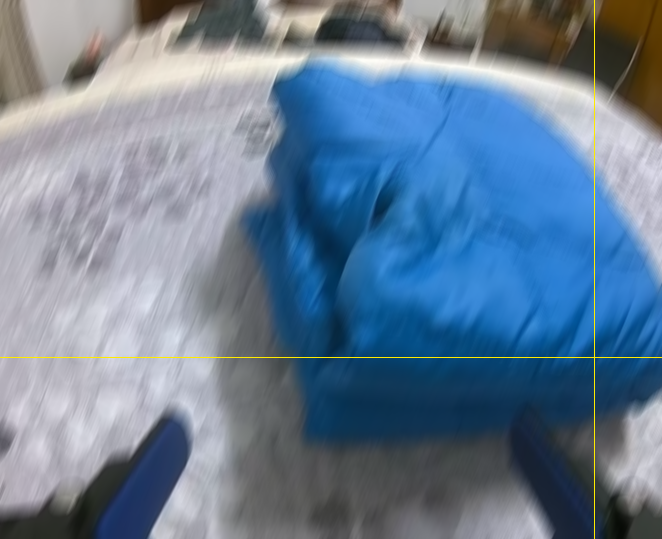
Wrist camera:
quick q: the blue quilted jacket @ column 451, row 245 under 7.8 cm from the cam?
No.
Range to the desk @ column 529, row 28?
The depth of the desk @ column 529, row 28 is 196.2 cm.
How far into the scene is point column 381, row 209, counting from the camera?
The z-distance from the camera to point column 381, row 209 is 16.4 cm.
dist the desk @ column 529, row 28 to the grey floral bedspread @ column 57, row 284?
The real-world distance between the desk @ column 529, row 28 and the grey floral bedspread @ column 57, row 284 is approximately 273.2 cm.
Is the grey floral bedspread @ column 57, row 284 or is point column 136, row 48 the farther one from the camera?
Comparing the grey floral bedspread @ column 57, row 284 with point column 136, row 48, the object at greater depth is point column 136, row 48.
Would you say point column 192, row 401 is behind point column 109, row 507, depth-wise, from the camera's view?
Yes.
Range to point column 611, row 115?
Point column 611, row 115 lies at roughly 58.0 cm from the camera.
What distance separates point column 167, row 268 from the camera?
Point column 167, row 268 is at a depth of 28.7 cm.
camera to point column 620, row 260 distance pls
The photo places point column 620, row 260 at a depth of 17.2 cm.
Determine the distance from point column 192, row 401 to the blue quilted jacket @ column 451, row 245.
The real-world distance between point column 192, row 401 and the blue quilted jacket @ column 451, row 245 is approximately 16.7 cm.
